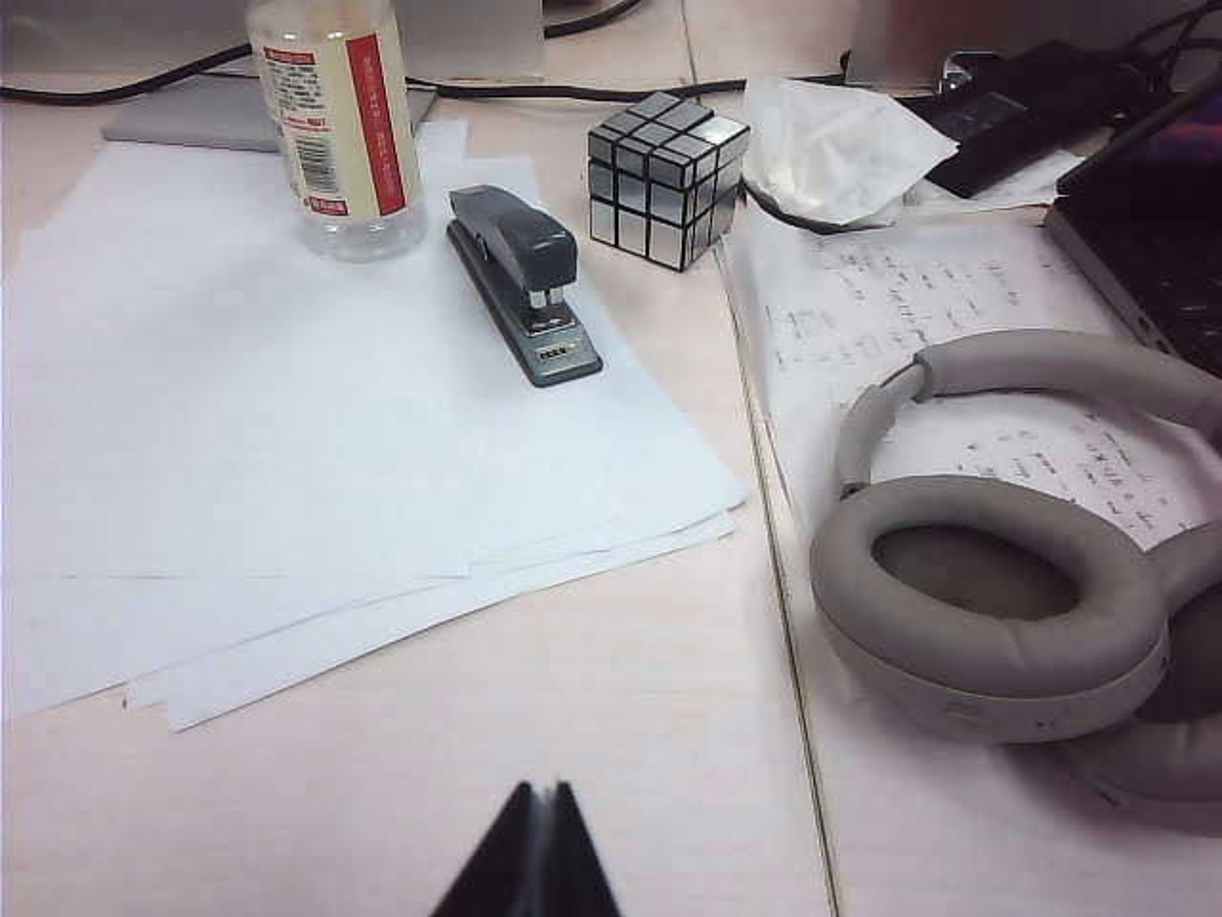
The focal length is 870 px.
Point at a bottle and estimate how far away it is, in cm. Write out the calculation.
Location: (340, 119)
Opposite edges: (279, 136), (411, 114)
Size in pixels = sqrt((411 - 279)^2 + (136 - 114)^2) = 134 px
Physical size ≈ 6.0 cm
Depth = focal length * physical size / size in pixels = 870 * 6.0 / 134 = 39.0 cm
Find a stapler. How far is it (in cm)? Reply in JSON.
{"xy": [520, 281], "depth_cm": 37.5}
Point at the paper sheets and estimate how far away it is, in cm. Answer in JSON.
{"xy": [289, 480], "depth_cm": 33.6}
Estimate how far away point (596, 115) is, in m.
0.560
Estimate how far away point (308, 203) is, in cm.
41.9
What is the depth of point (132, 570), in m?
0.305
